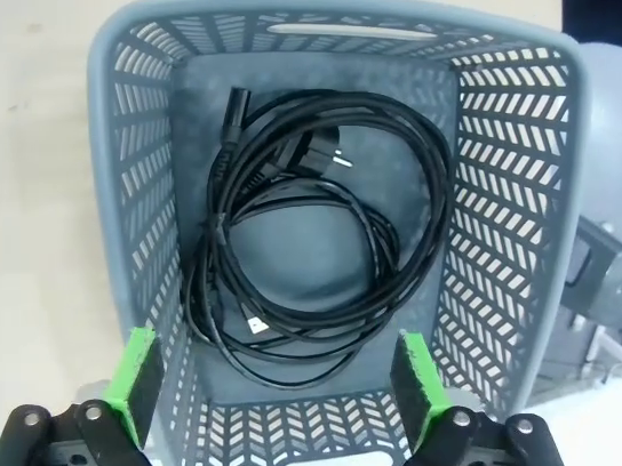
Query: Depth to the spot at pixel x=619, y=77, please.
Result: 48.4 inches.
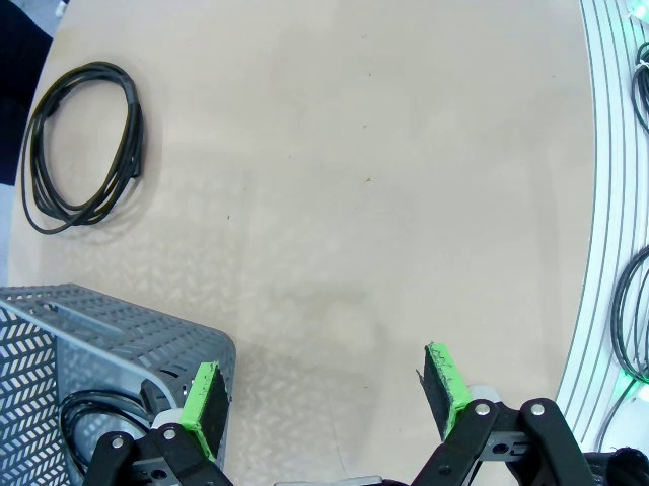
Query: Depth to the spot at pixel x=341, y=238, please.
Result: 11.2 inches.
